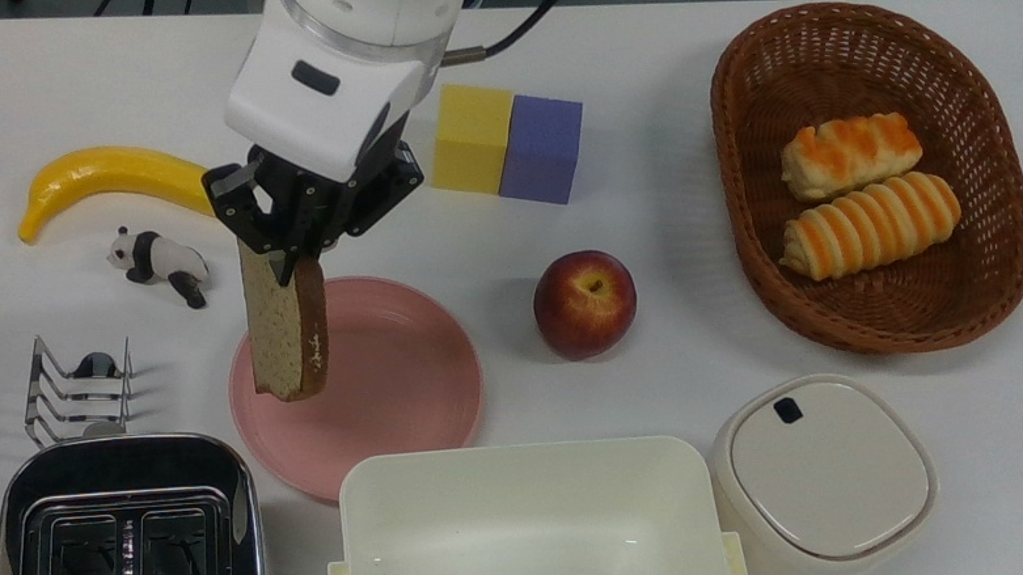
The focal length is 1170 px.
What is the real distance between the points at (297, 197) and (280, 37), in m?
0.126
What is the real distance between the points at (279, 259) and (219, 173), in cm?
8.3
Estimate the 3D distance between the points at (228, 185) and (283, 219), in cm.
4.7
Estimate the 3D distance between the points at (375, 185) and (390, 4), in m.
0.186
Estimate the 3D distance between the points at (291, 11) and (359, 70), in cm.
4.2
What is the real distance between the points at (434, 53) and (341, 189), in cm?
12.4
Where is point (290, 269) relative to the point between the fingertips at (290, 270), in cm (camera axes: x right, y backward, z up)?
0.2, 2.1, -0.2
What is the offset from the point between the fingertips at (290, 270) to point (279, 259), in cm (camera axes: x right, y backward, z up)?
-0.4, 2.7, 0.2
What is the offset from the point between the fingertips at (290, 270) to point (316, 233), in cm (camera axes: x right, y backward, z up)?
1.9, 3.6, 1.7
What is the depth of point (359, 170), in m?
0.609
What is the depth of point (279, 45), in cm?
52.5
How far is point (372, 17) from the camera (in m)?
0.513
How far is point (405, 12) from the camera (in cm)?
51.4
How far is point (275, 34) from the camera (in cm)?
52.7
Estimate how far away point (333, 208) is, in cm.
66.9
